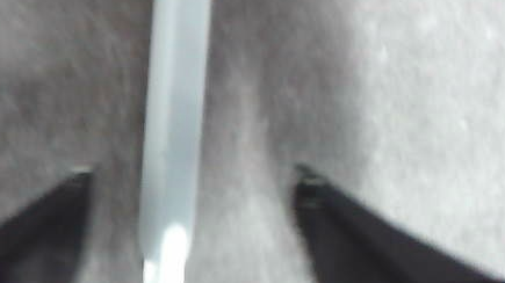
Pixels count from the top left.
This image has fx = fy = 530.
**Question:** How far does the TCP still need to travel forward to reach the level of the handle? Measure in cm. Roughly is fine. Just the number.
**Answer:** 3

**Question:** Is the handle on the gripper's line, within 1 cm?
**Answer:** No

